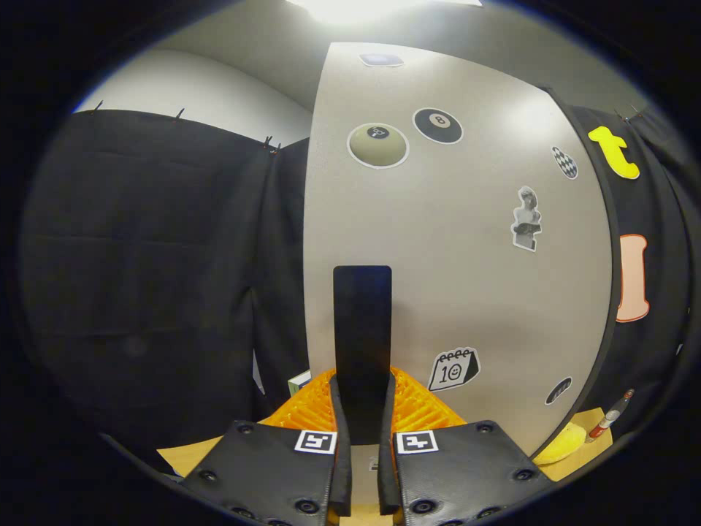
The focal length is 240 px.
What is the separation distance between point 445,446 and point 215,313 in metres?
0.942

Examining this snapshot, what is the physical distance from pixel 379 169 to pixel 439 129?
3.00 inches

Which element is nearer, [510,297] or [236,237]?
[510,297]

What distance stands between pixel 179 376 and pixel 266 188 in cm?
96.0

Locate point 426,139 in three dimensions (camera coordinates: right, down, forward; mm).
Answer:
(58, -115, 163)

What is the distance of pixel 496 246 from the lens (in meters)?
0.157

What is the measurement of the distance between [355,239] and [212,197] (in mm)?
911

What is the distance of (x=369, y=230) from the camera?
0.510 feet

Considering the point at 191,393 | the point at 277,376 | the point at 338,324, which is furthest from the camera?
the point at 277,376

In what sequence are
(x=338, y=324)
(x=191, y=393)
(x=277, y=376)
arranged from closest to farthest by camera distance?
(x=338, y=324) → (x=191, y=393) → (x=277, y=376)

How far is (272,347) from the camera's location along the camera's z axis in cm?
88.4

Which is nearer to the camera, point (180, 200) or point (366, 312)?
point (366, 312)

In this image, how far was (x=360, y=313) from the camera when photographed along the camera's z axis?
125mm

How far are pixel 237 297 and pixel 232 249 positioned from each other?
0.224m

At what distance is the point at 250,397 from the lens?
2.663 ft

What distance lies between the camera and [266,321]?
918 millimetres

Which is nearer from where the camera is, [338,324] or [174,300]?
[338,324]

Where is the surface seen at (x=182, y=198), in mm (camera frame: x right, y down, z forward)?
(-629, -281, 703)

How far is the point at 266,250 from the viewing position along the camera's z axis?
0.959m

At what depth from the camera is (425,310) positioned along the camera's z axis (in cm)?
15.5

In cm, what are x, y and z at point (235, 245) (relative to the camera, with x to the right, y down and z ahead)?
(-47.3, -8.7, 90.4)

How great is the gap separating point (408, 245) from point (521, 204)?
0.115 m

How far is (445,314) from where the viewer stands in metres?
0.155
